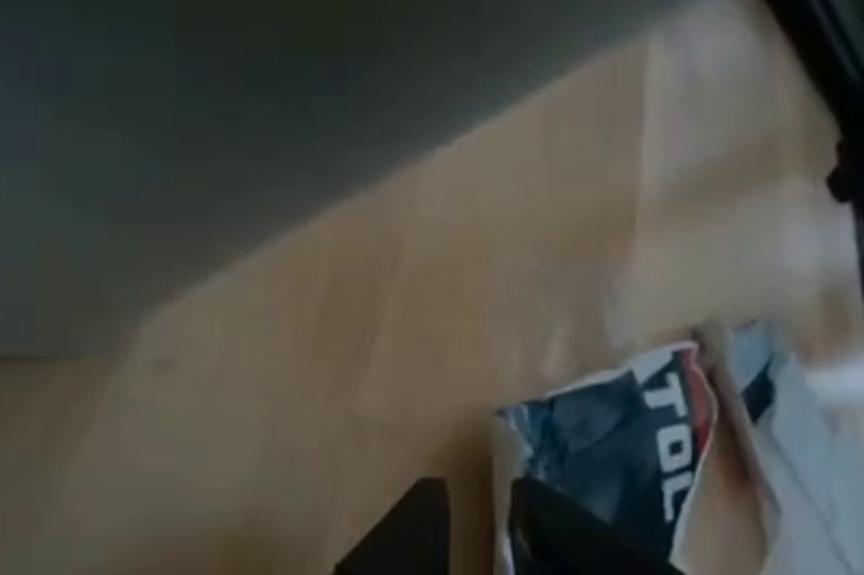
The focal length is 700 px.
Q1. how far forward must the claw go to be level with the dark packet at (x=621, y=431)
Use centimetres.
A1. 5.2 cm.

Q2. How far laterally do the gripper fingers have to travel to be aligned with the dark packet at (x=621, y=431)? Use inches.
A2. Right 1.4 in.

